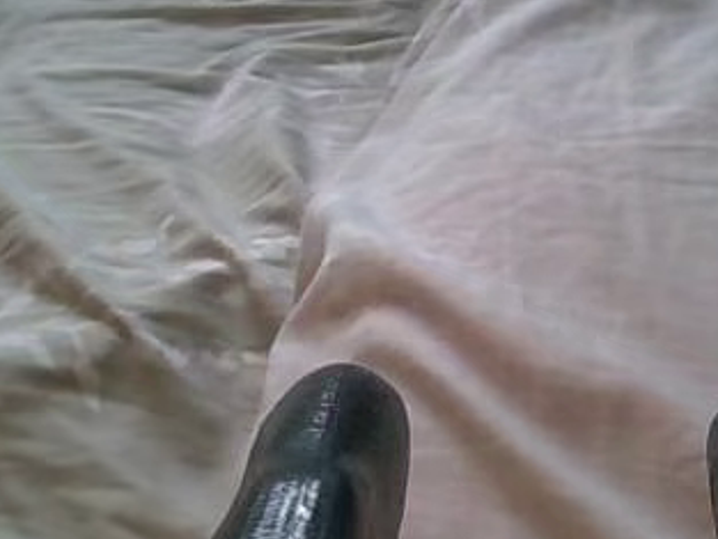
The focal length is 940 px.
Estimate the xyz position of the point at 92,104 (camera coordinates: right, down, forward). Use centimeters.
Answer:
(-15.0, -9.3, 56.8)

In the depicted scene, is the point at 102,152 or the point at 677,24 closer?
the point at 677,24

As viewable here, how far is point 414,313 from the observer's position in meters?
0.282

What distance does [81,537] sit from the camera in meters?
0.344

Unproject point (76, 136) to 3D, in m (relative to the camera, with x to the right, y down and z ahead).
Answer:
(-0.152, -0.071, 0.541)

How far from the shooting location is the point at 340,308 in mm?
297

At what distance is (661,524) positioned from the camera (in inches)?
8.37

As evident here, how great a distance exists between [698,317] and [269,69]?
0.388 meters

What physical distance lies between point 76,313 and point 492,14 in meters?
0.232

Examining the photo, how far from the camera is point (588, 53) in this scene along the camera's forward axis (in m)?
0.396

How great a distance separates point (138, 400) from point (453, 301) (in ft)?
0.536

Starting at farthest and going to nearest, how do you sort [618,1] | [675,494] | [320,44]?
[320,44] → [618,1] → [675,494]

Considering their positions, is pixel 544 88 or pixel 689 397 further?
pixel 544 88

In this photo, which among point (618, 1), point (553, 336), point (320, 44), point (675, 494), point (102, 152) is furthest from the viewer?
point (320, 44)

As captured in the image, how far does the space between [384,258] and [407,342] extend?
0.039 meters

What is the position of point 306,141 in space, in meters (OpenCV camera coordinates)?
(-0.027, -0.069, 0.525)

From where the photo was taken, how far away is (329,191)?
1.221ft

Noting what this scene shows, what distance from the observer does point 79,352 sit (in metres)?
0.401

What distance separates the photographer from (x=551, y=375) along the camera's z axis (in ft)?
0.823

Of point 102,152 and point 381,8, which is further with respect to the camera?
point 381,8

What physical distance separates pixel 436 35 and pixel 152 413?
224 mm

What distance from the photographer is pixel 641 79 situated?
374mm

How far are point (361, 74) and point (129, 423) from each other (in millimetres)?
290
